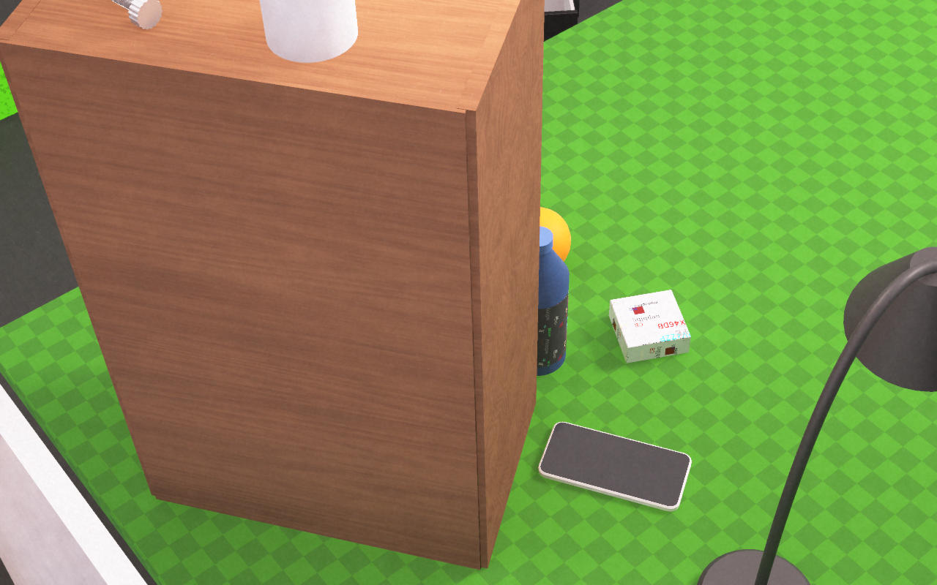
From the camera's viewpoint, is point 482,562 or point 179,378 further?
point 482,562

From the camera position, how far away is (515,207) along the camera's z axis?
45.50 inches

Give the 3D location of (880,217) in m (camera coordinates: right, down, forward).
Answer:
(0.520, -0.095, 1.700)

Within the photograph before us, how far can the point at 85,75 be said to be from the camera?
3.276ft

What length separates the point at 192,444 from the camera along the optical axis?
133.9 centimetres

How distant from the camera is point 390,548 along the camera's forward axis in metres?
1.385

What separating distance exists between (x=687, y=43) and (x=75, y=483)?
4.253 feet

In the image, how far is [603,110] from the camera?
185.5 cm

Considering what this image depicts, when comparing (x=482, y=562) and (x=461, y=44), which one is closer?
(x=461, y=44)

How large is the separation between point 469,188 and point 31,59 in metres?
0.339

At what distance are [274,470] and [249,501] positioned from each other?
0.077 meters

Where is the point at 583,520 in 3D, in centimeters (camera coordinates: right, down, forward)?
(12.0, 23.8, 140.8)

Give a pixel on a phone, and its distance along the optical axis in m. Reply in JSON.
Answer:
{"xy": [616, 466], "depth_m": 1.443}

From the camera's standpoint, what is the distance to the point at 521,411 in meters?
1.411

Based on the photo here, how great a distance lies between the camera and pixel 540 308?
1.455 meters

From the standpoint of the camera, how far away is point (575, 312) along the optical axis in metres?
1.604

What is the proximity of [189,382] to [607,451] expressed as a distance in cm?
46.4

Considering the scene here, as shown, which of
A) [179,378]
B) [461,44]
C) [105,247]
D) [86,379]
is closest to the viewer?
[461,44]
